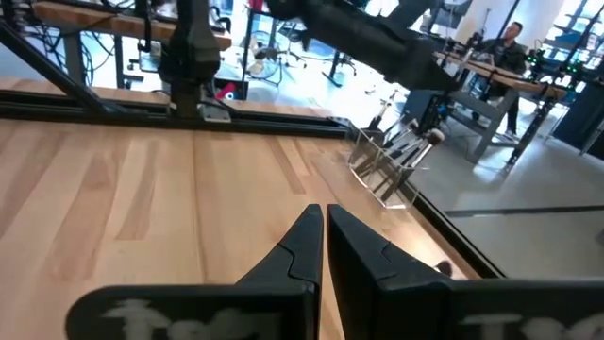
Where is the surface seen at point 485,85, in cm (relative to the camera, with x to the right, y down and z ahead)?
(193.3, -85.3, 317.6)

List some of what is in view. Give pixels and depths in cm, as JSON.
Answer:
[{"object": "holder", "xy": [392, 161], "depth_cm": 51.2}]

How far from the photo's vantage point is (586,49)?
10.187ft

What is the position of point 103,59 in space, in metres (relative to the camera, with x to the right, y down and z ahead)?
(-1.356, -0.745, 2.095)

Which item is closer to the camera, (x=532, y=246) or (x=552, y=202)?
(x=532, y=246)

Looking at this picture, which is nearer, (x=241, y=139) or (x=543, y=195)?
(x=241, y=139)

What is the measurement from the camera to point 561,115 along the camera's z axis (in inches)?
159.92

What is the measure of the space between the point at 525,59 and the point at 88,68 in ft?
12.126

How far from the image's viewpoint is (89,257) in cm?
30.1

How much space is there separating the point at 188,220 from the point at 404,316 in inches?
14.26

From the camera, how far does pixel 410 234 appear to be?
0.446 m

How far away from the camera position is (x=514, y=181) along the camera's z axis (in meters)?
2.844

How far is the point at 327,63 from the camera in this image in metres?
4.704

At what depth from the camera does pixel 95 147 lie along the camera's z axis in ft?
1.510

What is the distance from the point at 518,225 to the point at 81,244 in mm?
2605

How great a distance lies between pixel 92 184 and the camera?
1.279 feet

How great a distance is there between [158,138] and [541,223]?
2.737m
